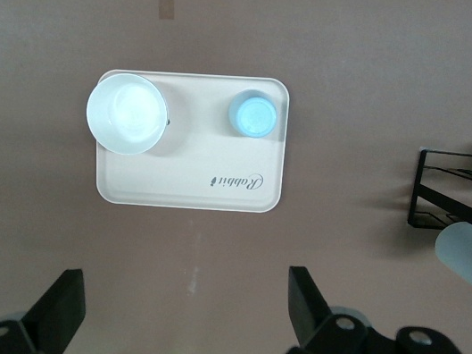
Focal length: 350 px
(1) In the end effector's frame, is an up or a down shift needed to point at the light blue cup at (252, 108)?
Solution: up
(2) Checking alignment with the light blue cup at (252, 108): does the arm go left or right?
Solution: right
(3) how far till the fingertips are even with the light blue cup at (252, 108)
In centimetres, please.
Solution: about 31.8 cm
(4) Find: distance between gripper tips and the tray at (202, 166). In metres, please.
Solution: about 0.414 m
